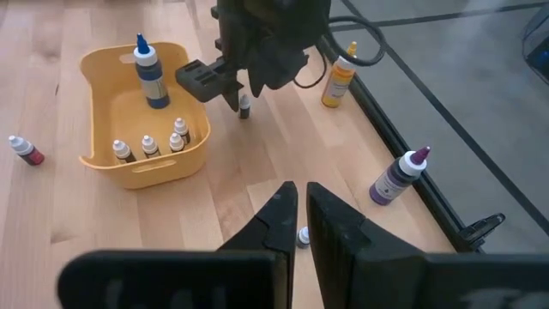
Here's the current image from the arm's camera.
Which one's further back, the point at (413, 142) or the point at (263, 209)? The point at (413, 142).
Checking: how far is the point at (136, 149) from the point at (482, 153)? 182 centimeters.
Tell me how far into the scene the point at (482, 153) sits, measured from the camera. 158 centimeters.
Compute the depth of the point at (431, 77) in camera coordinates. 192 centimeters.
